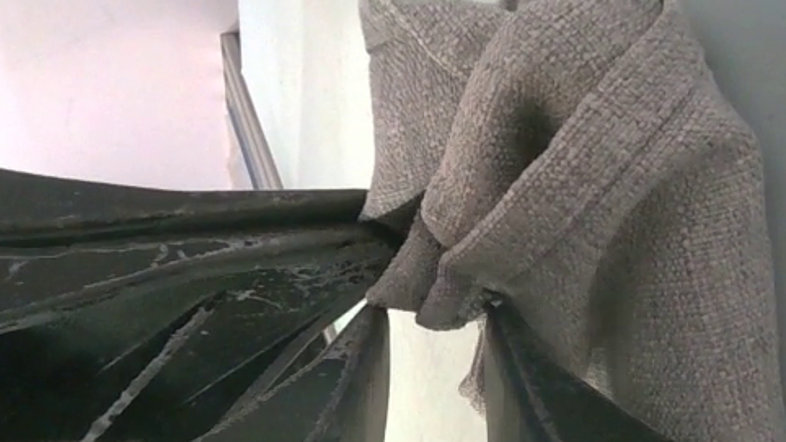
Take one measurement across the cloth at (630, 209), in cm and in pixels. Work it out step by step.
Real span ~ 6.4 cm
Edges: (397, 229), (761, 198)
Span in the image = sqrt((761 - 397)**2 + (229 - 198)**2) = 365 px
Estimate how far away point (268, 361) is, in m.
0.15
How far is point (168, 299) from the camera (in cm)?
12.8
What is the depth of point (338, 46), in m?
0.30
